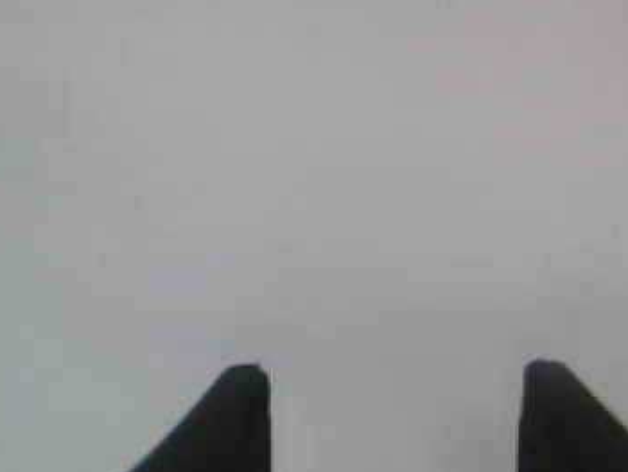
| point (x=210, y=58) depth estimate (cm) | 38.0 |
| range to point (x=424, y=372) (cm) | 38.1 |
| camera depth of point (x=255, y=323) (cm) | 38.7 |
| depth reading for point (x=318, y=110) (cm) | 37.7 |
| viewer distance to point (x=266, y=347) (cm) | 38.8 |
